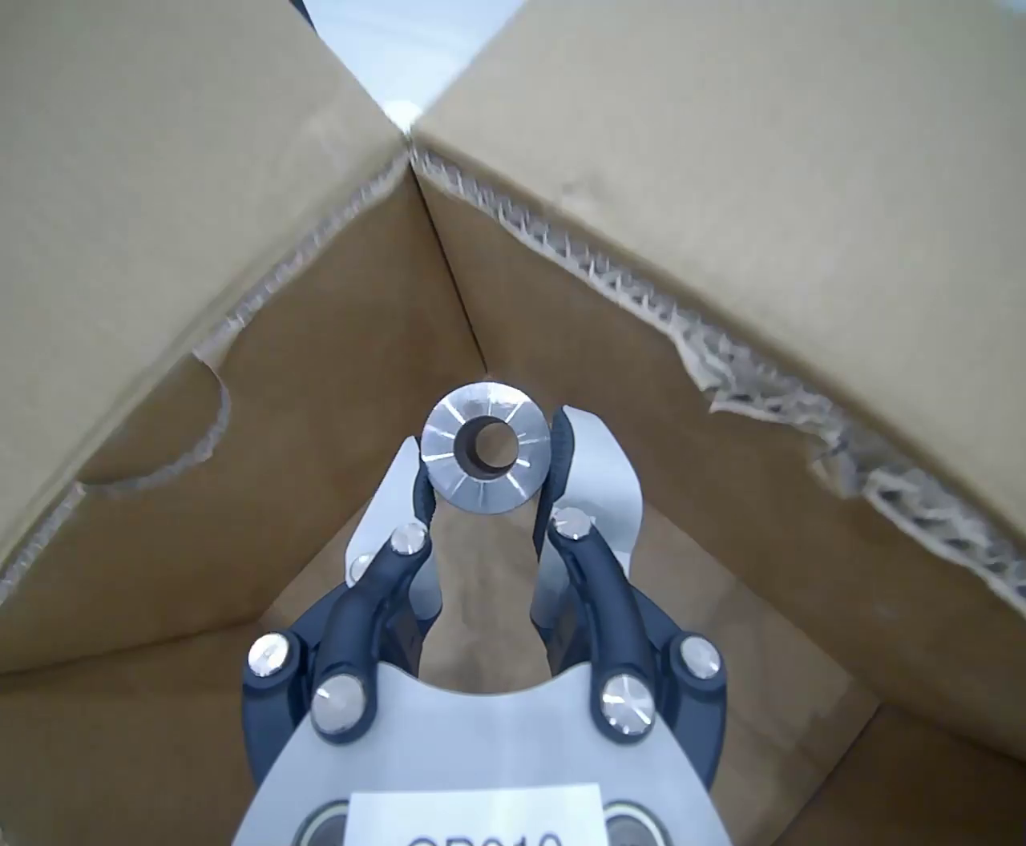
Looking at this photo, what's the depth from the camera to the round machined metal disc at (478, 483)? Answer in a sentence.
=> It's roughly 10.8 centimetres from the lens.
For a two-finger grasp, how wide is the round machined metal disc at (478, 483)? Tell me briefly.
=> About 3.6 centimetres across.
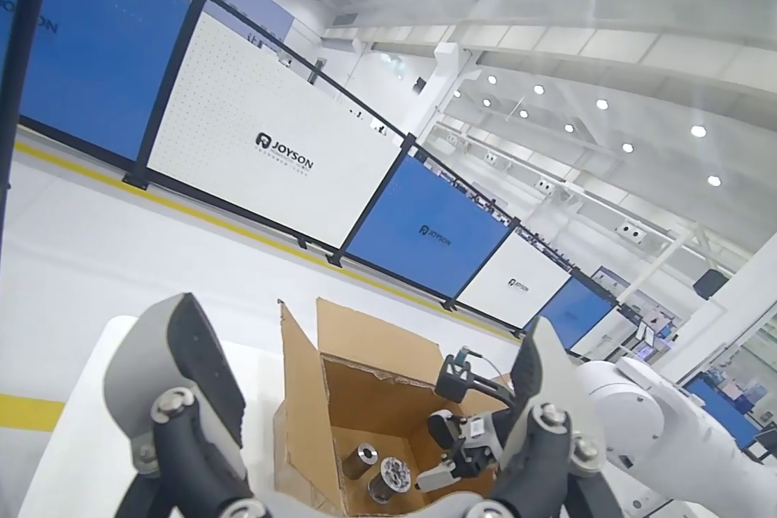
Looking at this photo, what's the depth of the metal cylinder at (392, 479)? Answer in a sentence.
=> It's roughly 52.6 centimetres from the lens.
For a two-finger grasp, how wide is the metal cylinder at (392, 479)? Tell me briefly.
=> About 5.4 centimetres across.
